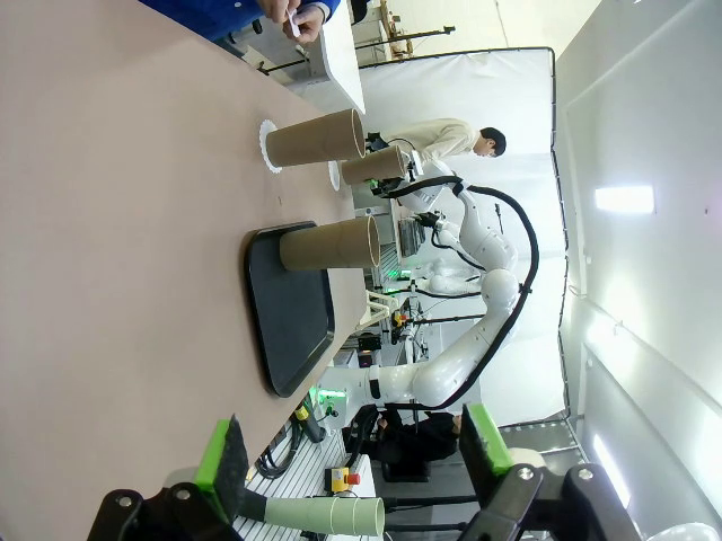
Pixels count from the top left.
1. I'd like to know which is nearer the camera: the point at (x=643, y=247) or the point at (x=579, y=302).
the point at (x=643, y=247)
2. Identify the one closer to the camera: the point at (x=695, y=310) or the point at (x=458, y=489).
the point at (x=695, y=310)
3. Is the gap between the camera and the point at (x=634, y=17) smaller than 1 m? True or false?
false
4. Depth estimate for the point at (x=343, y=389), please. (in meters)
1.13 m
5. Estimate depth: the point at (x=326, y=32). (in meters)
1.21 m
